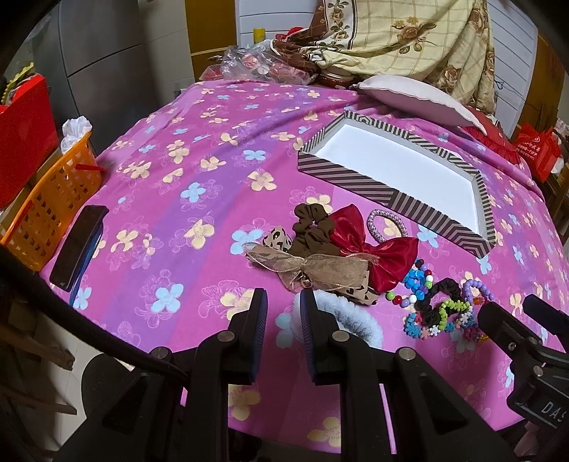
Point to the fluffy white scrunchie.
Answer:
(350, 313)

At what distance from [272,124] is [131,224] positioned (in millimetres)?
325

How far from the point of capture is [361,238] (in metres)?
0.221

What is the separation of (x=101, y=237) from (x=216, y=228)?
205 mm

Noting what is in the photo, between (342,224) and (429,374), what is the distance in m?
0.192

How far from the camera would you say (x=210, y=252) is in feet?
0.800

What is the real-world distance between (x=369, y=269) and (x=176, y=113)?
63.9cm

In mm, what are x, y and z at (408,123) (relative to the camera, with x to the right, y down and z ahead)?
(336, -313, 468)

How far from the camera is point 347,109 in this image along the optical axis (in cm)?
49.2

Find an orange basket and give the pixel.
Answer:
(53, 210)

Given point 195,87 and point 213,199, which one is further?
point 195,87

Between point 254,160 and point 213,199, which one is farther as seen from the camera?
point 254,160

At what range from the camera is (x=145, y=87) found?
904 millimetres

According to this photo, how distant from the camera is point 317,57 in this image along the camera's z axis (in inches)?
26.87

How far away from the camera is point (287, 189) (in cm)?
30.7

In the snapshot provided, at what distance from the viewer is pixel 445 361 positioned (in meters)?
0.161

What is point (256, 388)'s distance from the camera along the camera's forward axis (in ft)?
0.527

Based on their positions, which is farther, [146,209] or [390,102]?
[390,102]

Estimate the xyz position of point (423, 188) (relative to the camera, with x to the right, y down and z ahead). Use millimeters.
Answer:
(236, -85, 314)
